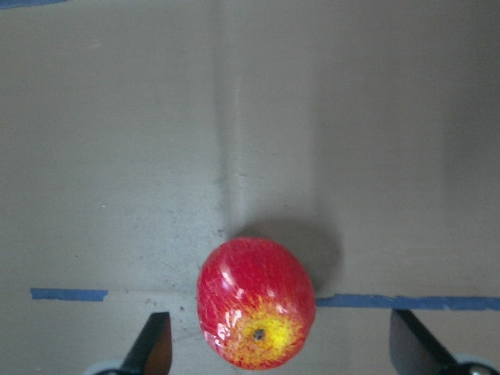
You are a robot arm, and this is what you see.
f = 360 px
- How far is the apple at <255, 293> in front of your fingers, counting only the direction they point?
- ~4.8 centimeters
